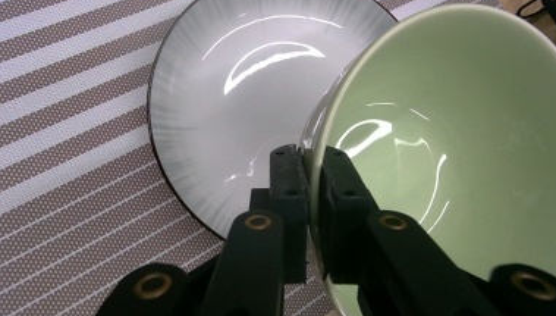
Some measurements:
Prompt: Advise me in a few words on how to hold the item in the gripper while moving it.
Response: Grip the rim firmly, move slowly

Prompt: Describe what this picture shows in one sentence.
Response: A black gripper holds a light green bowl by its rim, beside a pale grey plate with a dark edge on a striped mat.

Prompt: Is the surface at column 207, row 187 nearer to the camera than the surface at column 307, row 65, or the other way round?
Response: the surface at column 207, row 187

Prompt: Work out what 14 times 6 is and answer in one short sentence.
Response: 14 times 6 is 84.

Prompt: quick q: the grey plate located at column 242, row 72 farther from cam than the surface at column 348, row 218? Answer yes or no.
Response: yes

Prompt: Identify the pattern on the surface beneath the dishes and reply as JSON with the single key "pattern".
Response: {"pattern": "stripes"}

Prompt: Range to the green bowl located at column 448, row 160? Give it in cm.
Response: roughly 18.6 centimeters

